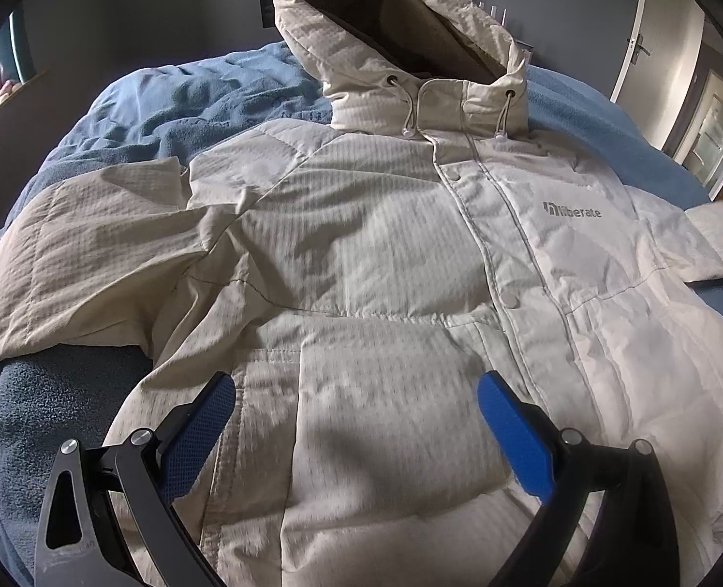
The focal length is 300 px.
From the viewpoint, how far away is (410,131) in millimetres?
288

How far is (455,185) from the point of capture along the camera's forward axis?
0.27 meters

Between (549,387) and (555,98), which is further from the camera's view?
(555,98)

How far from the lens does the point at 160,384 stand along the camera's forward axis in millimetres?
111

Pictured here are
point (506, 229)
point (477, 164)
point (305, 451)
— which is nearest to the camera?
point (305, 451)

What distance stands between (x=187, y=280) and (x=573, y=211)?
0.36m

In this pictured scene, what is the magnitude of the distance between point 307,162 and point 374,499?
0.851ft

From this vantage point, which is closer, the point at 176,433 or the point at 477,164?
the point at 176,433

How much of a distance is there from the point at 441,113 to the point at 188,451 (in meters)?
0.35

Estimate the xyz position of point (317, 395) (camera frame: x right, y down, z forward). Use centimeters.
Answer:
(-2.1, 4.8, 13.4)

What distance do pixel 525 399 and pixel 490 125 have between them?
29.4 centimetres

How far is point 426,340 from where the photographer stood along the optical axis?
166 mm

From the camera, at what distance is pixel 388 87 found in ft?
0.85

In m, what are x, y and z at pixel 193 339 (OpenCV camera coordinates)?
(-0.086, 0.024, 0.135)

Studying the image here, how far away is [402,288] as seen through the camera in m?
0.20

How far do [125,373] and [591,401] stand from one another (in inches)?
11.37

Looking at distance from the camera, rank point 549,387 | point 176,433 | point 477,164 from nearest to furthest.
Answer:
1. point 176,433
2. point 549,387
3. point 477,164

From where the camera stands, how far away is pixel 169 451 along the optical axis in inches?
2.37

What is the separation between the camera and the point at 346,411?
12.8cm

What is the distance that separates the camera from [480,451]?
11.9cm

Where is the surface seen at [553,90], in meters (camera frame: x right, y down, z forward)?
(0.428, -0.449, 0.441)

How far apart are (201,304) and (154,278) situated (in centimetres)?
3.6
